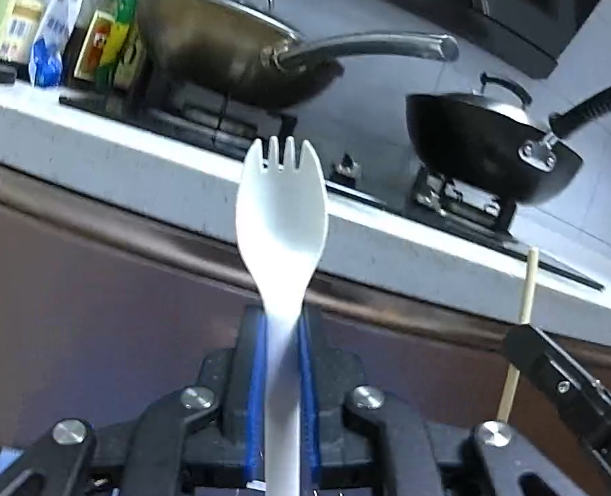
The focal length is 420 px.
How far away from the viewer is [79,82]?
0.53m

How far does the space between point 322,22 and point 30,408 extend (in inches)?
32.48

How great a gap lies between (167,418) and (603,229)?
4.349 ft

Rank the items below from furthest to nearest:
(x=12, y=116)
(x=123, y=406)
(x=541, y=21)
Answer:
(x=541, y=21) > (x=123, y=406) > (x=12, y=116)

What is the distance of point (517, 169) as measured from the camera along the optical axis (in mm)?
519

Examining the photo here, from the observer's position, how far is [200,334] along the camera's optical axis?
1.045 ft

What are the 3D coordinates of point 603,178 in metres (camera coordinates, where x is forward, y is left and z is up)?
(0.968, -0.867, 0.175)

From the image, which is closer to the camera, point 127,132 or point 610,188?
point 127,132

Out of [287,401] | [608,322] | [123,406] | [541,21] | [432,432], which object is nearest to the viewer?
[432,432]

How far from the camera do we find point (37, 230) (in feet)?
0.90

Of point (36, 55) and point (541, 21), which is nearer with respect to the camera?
point (36, 55)

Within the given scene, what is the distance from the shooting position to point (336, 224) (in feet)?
0.96

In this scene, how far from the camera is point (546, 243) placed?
3.184ft

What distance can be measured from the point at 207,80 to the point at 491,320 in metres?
0.44

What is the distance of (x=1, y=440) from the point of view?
0.34 meters

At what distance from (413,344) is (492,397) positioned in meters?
0.14

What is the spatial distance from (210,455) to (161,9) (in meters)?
0.50

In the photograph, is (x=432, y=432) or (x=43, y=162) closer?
(x=432, y=432)

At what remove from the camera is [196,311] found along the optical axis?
0.31m

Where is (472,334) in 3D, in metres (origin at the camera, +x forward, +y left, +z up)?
(0.351, -0.151, -0.080)

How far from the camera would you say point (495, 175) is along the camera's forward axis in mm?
549

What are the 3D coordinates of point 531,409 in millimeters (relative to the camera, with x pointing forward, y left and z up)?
(410, -263, -194)

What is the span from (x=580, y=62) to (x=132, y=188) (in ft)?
3.68
